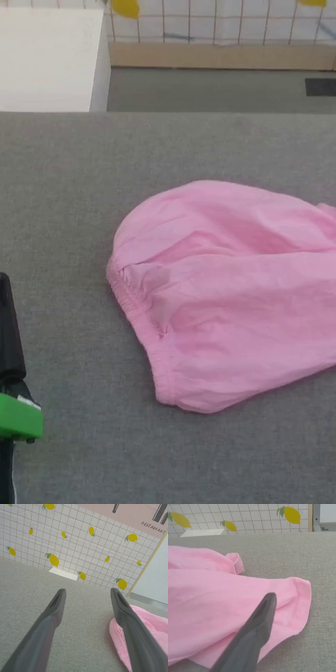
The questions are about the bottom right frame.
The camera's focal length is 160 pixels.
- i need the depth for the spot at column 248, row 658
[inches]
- around 2.7 in
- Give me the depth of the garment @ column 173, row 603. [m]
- around 0.198 m
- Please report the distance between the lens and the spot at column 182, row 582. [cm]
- around 19.9 cm
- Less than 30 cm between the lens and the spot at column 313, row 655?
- yes
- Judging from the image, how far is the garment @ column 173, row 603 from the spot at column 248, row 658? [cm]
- around 15.1 cm
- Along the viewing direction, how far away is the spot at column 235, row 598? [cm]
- around 18.7 cm
